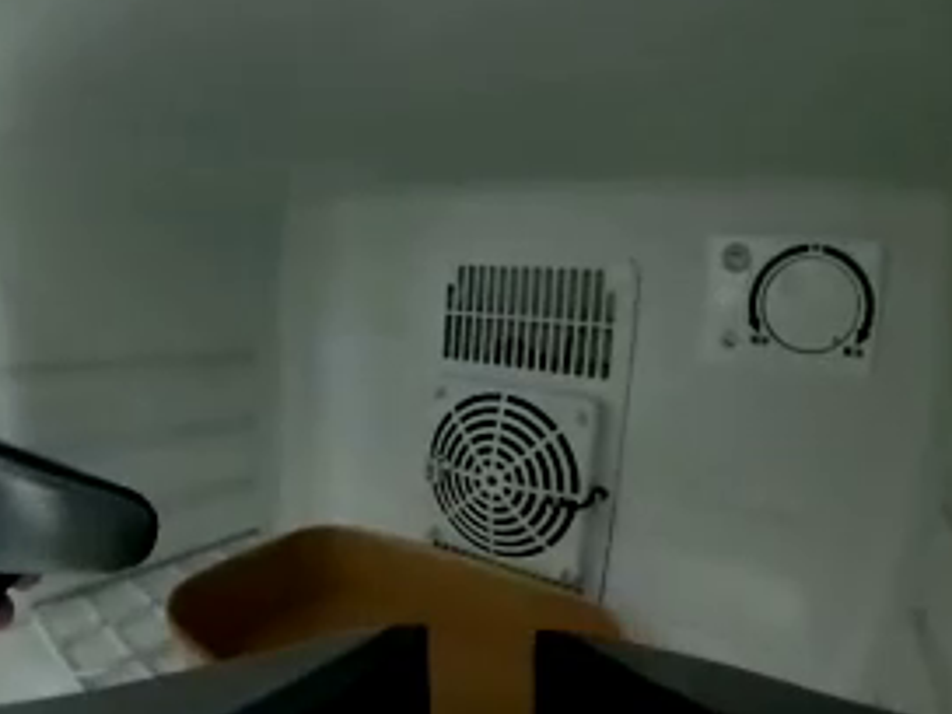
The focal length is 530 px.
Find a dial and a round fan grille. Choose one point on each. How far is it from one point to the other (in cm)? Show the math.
Dial: at (813, 306), depth ≈ 17.6 cm
Round fan grille: at (512, 470), depth ≈ 23.8 cm
Offset across the image ≈ 12.8 cm
Depth offset = 23.8 - 17.6 = 6.2 cm
Straight-line distance = √(offset across the image² + depth offset²) = √(12.8² + 6.2²) = 14.2 cm
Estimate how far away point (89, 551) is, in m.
0.132
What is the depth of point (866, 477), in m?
0.169
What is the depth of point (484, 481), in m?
0.246
